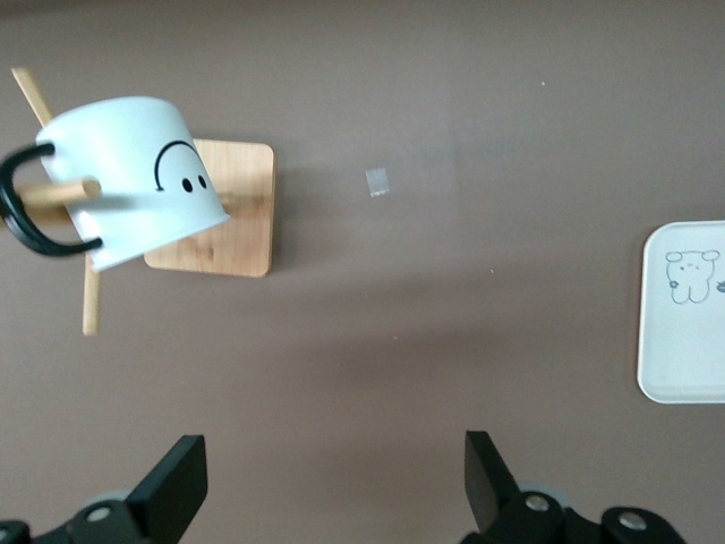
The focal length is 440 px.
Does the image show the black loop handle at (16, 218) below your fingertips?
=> no
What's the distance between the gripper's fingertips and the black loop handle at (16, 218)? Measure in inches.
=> approx. 8.3 in
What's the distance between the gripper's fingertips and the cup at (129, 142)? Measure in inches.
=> approx. 8.8 in
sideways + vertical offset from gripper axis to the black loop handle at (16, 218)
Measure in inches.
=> left by 6.9 in; up by 3.4 in
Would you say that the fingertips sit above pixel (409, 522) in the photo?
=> yes
